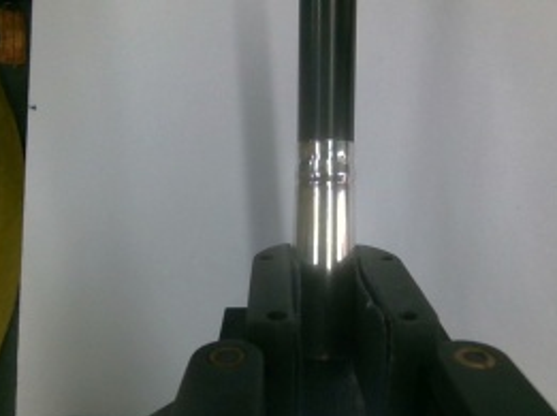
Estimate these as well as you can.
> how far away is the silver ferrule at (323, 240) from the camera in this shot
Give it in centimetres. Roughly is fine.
9 cm
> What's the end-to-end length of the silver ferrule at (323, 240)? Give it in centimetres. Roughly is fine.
2 cm
